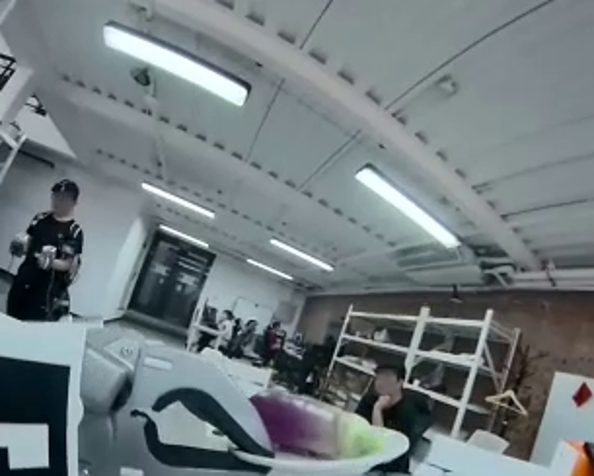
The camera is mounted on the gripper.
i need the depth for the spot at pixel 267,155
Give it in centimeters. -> It's about 352.1 cm away.
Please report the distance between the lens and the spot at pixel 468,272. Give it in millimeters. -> The spot at pixel 468,272 sits about 3172 mm away.
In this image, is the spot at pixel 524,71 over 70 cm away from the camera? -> Yes.
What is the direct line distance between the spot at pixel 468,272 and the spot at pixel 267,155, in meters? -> approx 2.717 m
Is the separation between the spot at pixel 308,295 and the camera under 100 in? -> No.
